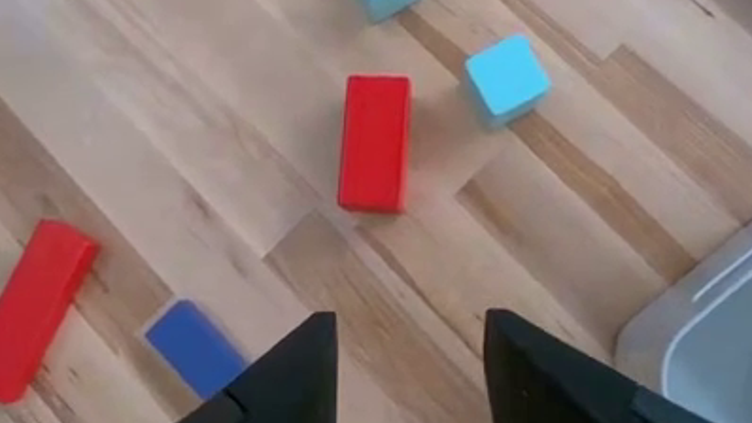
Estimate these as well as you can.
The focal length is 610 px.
Question: Is the red block seen at (4, 357) to the left or right of the gripper in the image?
Answer: left

Question: Which side of the red block seen at (4, 357) is the purple-blue block seen at (186, 335) on in the image, left or right?
Answer: right

Question: Should the gripper go up or down in the frame to retreat from the purple-blue block seen at (186, 335)?
Answer: up

